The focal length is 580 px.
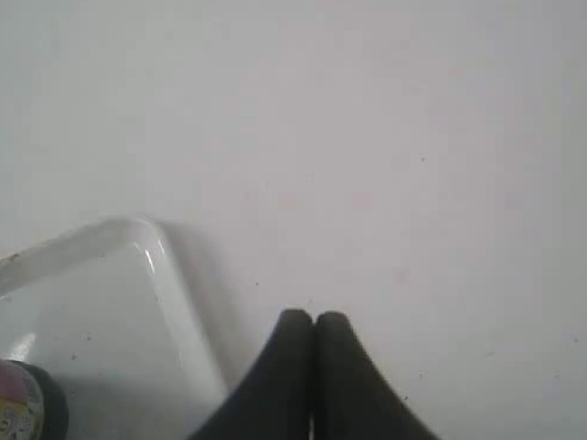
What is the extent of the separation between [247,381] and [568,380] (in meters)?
0.283

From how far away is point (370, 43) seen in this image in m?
0.414

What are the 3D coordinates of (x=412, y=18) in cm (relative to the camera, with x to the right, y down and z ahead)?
(8.7, -14.8, 42.0)

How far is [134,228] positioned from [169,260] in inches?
1.27

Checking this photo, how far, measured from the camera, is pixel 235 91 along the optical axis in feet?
1.326

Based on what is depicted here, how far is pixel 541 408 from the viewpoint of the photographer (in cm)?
31.2

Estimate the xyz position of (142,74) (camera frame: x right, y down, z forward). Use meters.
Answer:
(-0.107, -0.103, 0.414)

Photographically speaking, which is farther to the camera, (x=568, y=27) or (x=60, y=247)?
(x=568, y=27)

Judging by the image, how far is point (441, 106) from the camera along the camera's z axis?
0.389 meters

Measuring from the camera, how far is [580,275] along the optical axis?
1.111ft

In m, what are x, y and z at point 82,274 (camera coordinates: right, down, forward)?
(-0.126, 0.032, 0.356)

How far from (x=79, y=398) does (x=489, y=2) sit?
378mm

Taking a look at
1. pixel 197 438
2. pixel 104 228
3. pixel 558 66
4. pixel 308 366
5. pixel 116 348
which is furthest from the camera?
pixel 558 66

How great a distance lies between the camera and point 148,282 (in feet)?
1.154

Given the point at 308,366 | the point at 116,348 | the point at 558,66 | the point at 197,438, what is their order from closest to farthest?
the point at 197,438
the point at 308,366
the point at 116,348
the point at 558,66

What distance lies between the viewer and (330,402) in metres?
0.086

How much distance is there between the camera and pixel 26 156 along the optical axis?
393 mm

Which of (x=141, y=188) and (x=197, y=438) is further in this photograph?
(x=141, y=188)

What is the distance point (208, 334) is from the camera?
339 millimetres

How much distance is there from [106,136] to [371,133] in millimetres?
177

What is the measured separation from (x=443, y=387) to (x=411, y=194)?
4.63 inches

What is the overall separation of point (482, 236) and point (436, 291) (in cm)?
4.6
